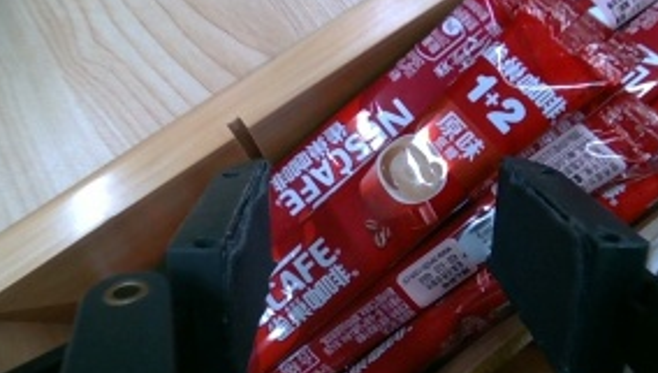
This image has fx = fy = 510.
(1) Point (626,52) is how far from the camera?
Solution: 127 mm
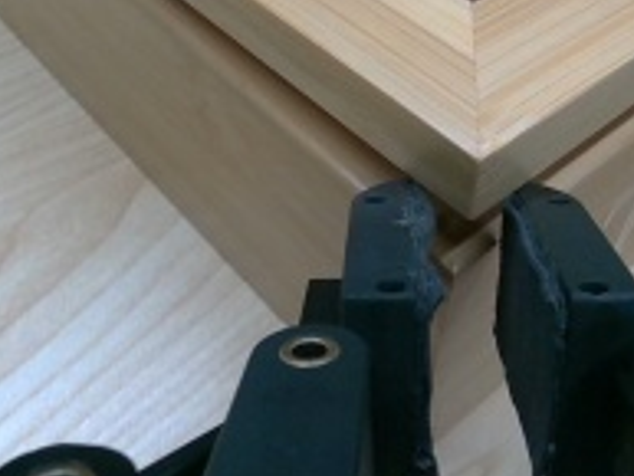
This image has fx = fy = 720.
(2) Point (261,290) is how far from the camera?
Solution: 182 mm
